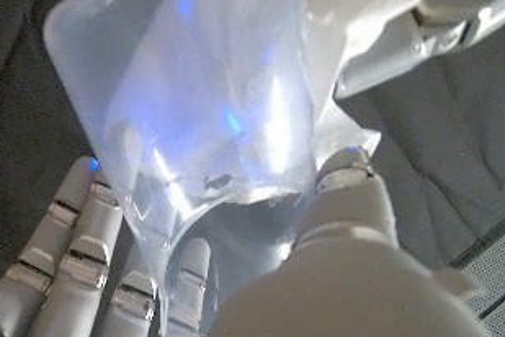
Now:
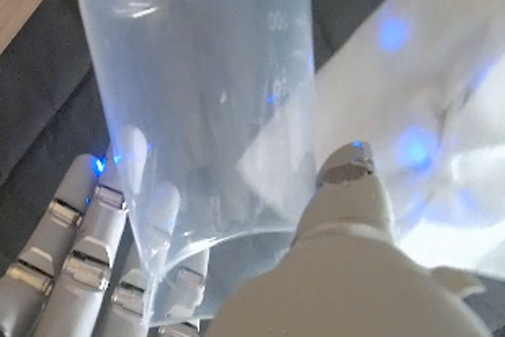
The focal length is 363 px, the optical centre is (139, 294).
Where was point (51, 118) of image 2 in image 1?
out of view
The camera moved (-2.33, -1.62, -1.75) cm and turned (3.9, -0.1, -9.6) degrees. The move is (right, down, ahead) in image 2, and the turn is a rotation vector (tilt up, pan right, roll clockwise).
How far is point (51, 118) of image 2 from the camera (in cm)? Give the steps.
Same point in image 1: out of view, so can't triangulate
Estimated depth ≈ 47.0 cm
